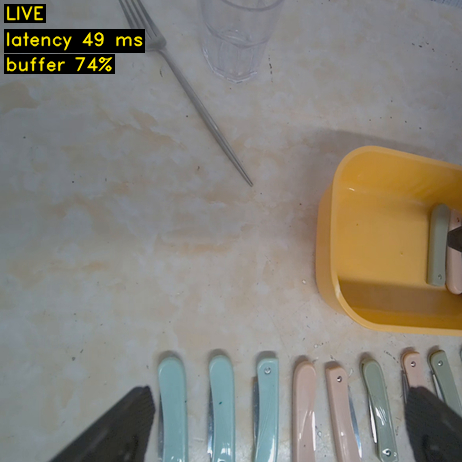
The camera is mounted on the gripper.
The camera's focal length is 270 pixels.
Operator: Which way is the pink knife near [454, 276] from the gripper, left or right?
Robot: right
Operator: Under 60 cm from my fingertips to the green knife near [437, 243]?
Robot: yes
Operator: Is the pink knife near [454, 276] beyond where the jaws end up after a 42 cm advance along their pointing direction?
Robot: no
